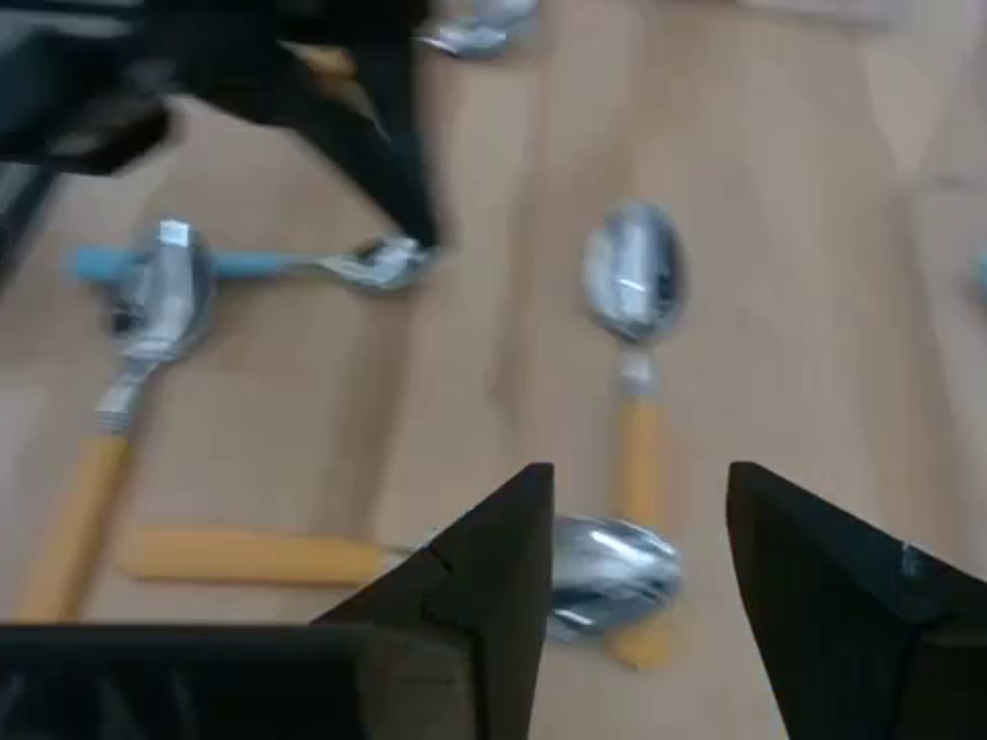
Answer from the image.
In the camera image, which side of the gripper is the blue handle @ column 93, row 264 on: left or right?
Left.
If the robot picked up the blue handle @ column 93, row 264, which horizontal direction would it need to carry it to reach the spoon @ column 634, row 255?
Right.
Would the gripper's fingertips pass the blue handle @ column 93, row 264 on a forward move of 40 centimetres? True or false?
True.
